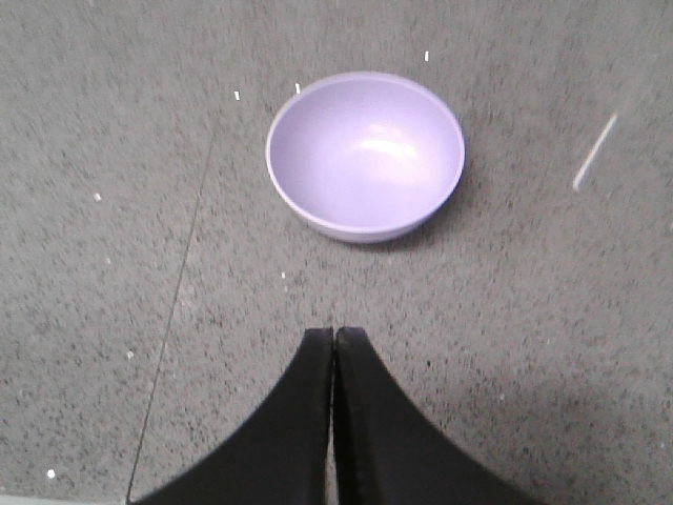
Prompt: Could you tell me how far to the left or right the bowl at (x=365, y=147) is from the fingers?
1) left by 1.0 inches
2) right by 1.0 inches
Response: 2

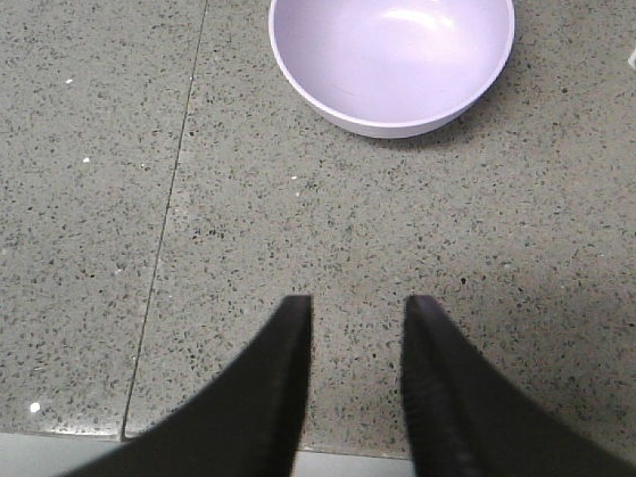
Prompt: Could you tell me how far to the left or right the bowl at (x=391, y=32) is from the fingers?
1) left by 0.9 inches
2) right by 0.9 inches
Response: 2

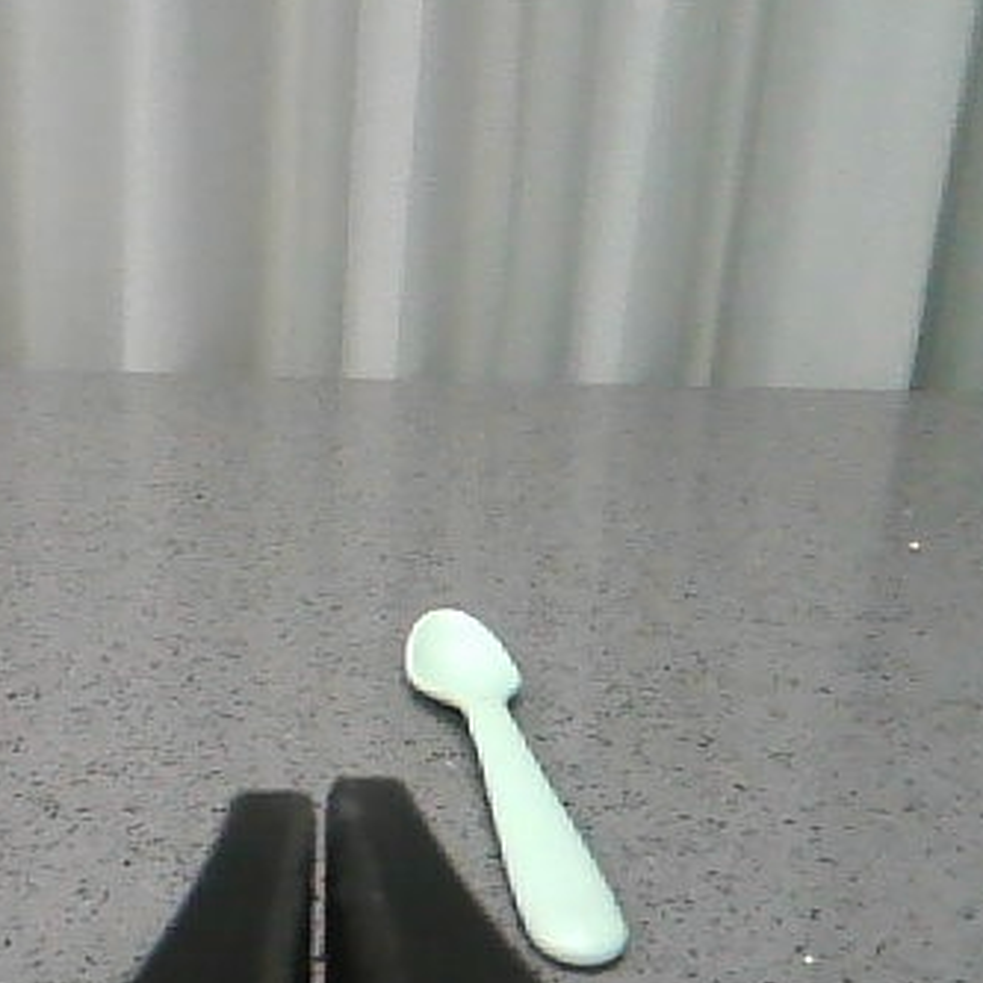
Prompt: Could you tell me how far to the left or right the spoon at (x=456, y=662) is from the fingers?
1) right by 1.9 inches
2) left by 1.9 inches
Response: 1

